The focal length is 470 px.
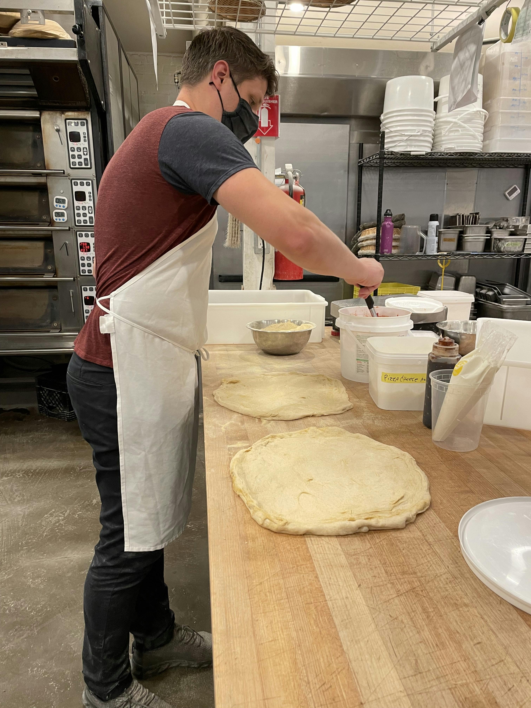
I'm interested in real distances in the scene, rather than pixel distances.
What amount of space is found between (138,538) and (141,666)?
0.61 meters

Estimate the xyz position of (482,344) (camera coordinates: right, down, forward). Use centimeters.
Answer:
(43, -2, 92)

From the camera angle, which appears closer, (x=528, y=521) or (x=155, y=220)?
(x=528, y=521)

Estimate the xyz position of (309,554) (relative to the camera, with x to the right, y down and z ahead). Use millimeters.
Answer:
(66, 300, 700)

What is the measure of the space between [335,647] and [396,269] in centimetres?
366

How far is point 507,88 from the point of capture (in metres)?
3.11

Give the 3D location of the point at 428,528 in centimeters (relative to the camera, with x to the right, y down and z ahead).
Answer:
(26, 28, 76)

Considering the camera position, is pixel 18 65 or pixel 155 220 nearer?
pixel 155 220

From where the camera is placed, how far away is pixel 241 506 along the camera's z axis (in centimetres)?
83

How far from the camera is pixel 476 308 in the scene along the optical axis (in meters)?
3.54

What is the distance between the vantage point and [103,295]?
3.60ft

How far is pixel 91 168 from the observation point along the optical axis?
9.34ft

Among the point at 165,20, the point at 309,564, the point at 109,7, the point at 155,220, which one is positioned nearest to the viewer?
the point at 309,564

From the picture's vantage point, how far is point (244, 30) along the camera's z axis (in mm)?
2148

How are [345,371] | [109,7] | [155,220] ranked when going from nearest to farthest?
[155,220], [345,371], [109,7]

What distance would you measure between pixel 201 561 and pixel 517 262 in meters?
3.53

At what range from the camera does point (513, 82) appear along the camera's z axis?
3107 millimetres

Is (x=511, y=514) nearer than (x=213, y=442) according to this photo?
Yes

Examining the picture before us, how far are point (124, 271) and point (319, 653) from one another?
839 millimetres

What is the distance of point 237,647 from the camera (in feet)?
1.79

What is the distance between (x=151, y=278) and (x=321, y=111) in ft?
10.3

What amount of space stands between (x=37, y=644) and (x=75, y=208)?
91.9 inches

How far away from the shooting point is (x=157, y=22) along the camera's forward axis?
1.71m
